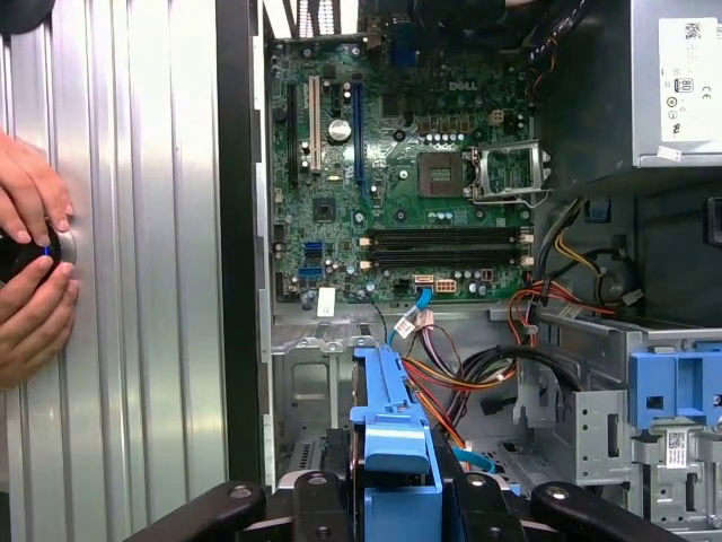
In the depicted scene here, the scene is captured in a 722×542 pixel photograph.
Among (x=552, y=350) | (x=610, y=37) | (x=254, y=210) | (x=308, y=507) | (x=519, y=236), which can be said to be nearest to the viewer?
(x=308, y=507)

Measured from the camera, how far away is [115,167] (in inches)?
16.95

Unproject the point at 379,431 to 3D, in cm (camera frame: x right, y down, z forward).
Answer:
(0.5, 4.3, 12.5)

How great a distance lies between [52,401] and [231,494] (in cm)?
43.7

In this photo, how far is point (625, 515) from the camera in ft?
0.316

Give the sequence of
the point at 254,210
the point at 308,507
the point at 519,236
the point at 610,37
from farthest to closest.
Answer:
the point at 519,236, the point at 610,37, the point at 254,210, the point at 308,507

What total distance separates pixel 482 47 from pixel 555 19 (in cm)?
7.1

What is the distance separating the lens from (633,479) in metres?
0.285

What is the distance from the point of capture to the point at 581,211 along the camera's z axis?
43.5cm

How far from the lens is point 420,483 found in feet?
0.392

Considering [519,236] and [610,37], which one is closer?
[610,37]

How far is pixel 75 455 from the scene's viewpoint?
43.5 centimetres

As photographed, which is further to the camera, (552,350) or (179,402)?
(179,402)

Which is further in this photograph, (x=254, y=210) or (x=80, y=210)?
(x=80, y=210)

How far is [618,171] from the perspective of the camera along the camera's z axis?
0.980 feet

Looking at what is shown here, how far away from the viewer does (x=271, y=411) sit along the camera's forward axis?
0.899 ft

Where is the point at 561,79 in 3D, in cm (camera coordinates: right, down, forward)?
(16.9, -16.7, 37.4)

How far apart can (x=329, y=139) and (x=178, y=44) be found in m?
0.177

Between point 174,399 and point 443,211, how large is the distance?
0.319 metres

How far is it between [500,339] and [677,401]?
174mm

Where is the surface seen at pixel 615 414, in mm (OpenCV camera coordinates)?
(162, 88, 282)

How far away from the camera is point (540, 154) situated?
1.306 feet

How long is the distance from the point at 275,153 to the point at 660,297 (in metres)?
0.375
